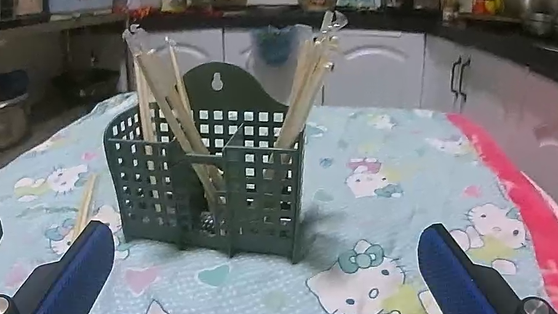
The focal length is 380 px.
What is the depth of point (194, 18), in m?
1.509
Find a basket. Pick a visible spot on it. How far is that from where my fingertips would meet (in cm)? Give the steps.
Where the fingertips would meet: at (269, 227), depth ≈ 12.9 cm
Basket: at (158, 186), depth ≈ 32.3 cm
Forward = object depth − fingertip depth = 32.3 − 12.9 = 19.4 cm
Right of the fingertips ≈ -9.7 cm
Down from the fingertips ≈ 2.0 cm
Total distance = √(forward² + right² + down²) = √(19.4² + (-9.7)² + 2.0²) = 21.8 cm
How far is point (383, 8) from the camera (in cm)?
180.1
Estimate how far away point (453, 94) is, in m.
1.069
